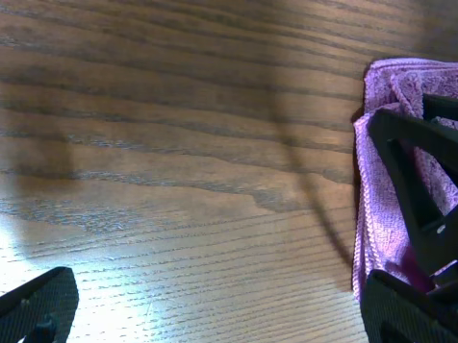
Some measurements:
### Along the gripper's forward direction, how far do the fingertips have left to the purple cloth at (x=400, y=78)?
0.110 metres.

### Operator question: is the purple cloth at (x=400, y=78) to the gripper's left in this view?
No.

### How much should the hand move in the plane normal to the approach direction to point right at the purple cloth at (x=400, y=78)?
Right by 0.104 metres, then up by 0.044 metres.

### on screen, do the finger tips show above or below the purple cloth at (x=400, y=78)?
Below.

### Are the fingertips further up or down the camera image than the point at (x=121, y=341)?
Up.

